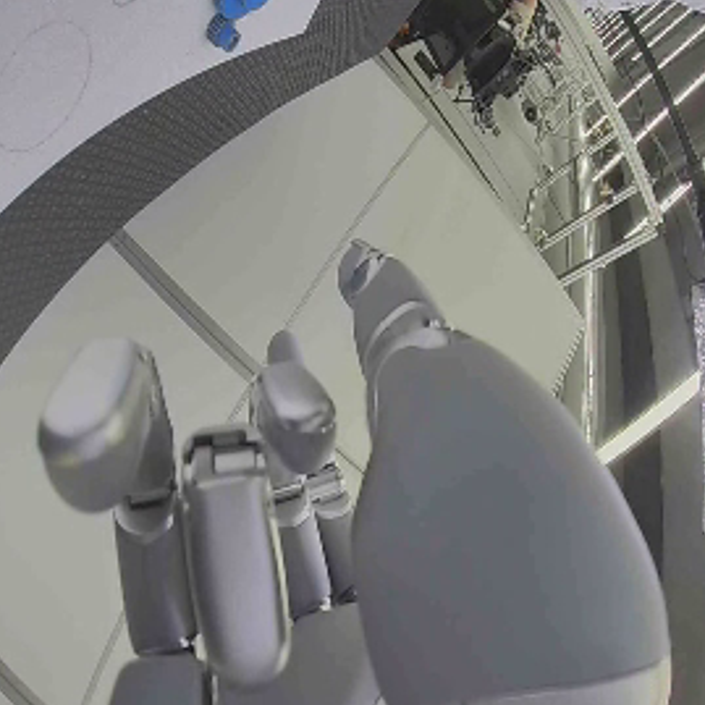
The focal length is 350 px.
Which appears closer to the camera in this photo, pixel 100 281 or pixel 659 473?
pixel 100 281

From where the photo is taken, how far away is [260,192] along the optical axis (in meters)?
1.031

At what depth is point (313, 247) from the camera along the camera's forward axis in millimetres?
1114

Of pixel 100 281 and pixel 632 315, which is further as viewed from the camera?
pixel 632 315

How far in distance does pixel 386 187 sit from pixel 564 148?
277.6cm

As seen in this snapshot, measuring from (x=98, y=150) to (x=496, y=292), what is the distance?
1.316 m

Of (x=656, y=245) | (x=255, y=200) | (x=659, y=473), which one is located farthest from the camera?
(x=656, y=245)

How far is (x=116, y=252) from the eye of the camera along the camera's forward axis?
0.846 meters

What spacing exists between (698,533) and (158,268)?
268.0 cm

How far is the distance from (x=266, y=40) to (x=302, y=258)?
2.620 feet

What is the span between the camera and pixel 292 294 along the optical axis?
108.4 centimetres

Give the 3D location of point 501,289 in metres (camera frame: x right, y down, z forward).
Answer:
(0.577, -0.204, 1.302)

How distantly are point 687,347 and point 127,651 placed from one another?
11.045 feet

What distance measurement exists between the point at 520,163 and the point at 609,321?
132.1cm

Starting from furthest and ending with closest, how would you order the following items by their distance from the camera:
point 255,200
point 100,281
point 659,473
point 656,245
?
point 656,245, point 659,473, point 255,200, point 100,281

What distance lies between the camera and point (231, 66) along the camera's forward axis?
0.298 m

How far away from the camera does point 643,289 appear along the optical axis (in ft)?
7.732

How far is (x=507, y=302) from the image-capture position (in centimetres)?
131.1

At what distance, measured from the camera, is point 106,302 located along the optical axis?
2.756 ft

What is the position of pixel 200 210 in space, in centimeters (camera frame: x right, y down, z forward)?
(-43.6, -32.5, 95.1)

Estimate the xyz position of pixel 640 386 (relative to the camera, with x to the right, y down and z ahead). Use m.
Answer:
(2.125, 0.165, 2.079)

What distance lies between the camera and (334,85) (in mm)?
1091

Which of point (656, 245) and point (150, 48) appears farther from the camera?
point (656, 245)
